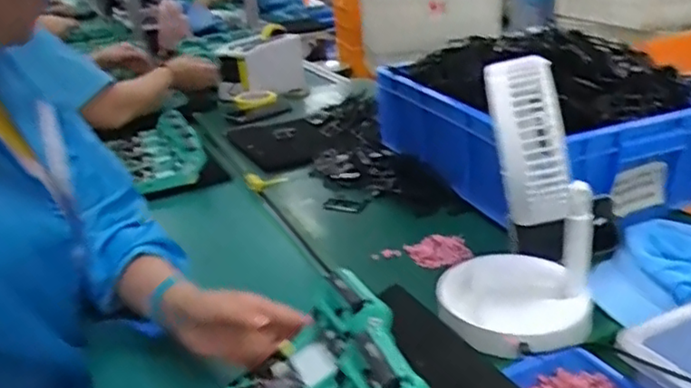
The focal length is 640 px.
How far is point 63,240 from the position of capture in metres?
0.732

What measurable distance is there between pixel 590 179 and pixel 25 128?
2.129 ft

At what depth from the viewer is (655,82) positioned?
0.877 metres

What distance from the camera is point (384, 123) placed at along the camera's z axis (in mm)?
1167

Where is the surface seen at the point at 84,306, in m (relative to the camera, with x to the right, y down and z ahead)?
(-0.316, 0.137, 0.779)

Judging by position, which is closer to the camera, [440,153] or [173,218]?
[440,153]

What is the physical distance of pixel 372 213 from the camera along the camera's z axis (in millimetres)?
1055

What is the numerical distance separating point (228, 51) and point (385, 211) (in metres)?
0.670

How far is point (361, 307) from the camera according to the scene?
52.1 centimetres

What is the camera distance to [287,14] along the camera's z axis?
8.884 feet

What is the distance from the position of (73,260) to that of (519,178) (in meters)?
0.515

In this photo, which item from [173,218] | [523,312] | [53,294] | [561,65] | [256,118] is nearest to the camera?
[523,312]

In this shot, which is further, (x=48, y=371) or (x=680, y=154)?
(x=680, y=154)

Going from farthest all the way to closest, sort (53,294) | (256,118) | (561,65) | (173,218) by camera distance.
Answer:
(256,118), (173,218), (561,65), (53,294)

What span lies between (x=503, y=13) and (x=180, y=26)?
4.781ft

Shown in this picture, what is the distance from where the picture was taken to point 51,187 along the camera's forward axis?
2.295ft

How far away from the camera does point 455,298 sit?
0.717 meters

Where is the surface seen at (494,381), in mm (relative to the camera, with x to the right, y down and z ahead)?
(150, 189, 647)

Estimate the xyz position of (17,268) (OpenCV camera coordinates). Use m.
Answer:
(-0.365, 0.083, 0.714)

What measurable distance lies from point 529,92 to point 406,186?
47.2 cm

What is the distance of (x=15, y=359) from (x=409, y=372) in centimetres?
35.9

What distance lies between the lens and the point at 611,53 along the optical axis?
0.905 m

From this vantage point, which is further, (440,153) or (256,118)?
(256,118)
